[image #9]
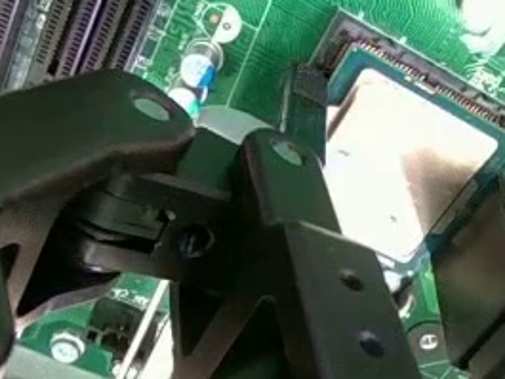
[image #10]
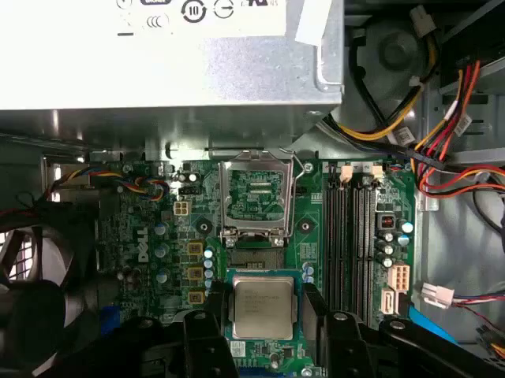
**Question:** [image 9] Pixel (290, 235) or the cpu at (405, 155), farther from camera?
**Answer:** cpu at (405, 155)

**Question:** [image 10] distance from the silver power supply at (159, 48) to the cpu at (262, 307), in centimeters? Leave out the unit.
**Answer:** 12.5

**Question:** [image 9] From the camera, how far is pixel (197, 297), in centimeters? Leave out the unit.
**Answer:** 11.5

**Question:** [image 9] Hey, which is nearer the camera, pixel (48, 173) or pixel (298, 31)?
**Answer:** pixel (48, 173)

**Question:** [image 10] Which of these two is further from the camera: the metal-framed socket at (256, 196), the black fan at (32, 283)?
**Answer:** metal-framed socket

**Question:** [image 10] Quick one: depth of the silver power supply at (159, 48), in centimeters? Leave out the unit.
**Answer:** 8.6

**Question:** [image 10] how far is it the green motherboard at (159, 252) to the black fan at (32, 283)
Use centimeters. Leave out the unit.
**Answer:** 9.4

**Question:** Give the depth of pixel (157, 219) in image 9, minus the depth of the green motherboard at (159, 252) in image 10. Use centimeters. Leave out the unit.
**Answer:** -11.6

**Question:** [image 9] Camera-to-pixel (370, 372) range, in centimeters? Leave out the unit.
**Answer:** 7.7

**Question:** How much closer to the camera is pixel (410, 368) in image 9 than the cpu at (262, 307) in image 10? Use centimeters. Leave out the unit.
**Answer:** 7.8

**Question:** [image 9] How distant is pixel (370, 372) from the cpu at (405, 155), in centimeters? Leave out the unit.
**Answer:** 8.1

